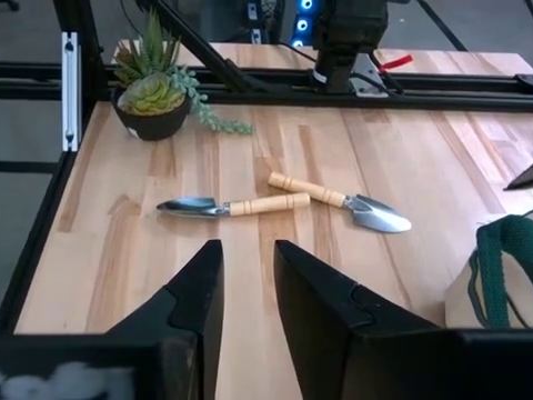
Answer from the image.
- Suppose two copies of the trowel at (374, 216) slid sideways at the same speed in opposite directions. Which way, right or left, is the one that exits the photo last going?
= left
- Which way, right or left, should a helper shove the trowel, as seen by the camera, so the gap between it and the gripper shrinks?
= left
